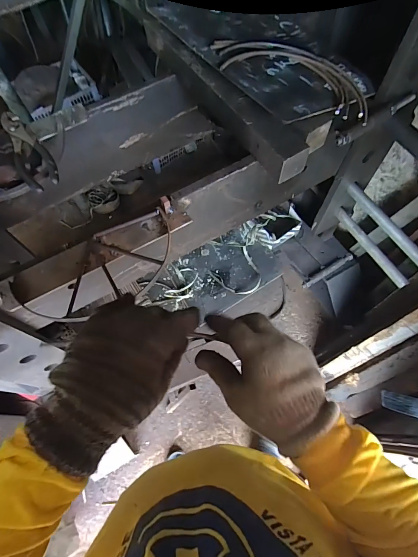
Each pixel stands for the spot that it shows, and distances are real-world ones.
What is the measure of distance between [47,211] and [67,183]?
3.439 ft

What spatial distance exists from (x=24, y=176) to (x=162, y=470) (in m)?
0.46

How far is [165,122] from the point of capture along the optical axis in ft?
2.27

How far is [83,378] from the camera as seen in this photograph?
10.34 inches

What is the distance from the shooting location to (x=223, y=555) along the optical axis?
0.750ft

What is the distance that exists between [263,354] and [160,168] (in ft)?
5.18

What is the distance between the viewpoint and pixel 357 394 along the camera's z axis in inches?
45.58

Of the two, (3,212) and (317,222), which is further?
(317,222)

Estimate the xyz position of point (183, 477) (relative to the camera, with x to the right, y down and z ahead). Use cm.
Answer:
(-2.6, 20.4, 32.9)

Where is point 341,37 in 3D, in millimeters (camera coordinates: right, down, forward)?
(281, -509, 680)

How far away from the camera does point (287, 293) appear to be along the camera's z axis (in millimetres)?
1433

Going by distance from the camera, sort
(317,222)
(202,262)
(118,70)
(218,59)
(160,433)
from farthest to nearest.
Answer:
1. (118,70)
2. (160,433)
3. (202,262)
4. (317,222)
5. (218,59)

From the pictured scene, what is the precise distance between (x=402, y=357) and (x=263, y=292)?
62.8 centimetres

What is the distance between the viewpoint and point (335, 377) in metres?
1.16

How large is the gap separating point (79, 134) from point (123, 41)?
129.7cm

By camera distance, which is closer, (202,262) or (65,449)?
(65,449)

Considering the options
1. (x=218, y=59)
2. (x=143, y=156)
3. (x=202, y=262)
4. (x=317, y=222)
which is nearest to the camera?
(x=218, y=59)

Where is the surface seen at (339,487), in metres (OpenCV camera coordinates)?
(0.112, 0.181, 0.276)

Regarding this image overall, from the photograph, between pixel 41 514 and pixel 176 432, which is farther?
pixel 176 432

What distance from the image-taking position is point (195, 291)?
1037 mm

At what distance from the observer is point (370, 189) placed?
3.726ft

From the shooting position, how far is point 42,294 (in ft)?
1.40

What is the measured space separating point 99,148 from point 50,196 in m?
0.15
